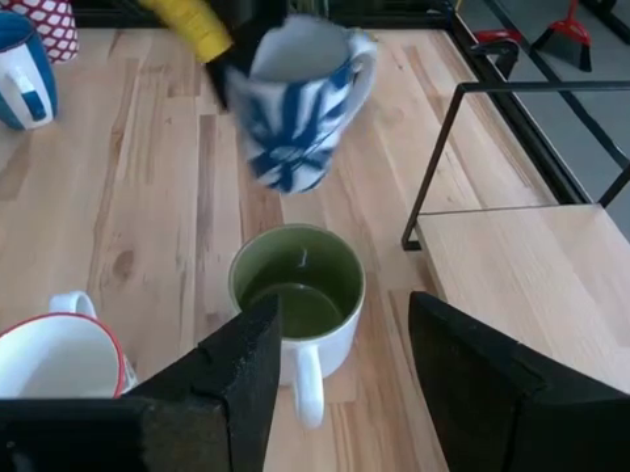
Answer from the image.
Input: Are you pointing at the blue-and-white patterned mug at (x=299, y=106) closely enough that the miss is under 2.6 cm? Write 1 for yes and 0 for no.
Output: 0
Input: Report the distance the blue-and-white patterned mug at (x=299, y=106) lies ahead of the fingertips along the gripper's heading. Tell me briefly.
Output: Around 17.9 cm to go.
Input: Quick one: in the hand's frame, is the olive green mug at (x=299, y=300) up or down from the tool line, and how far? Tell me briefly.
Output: It's 12.8 cm down.
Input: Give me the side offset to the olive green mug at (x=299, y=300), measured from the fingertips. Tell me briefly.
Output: Best guess: 1.8 cm to the left.
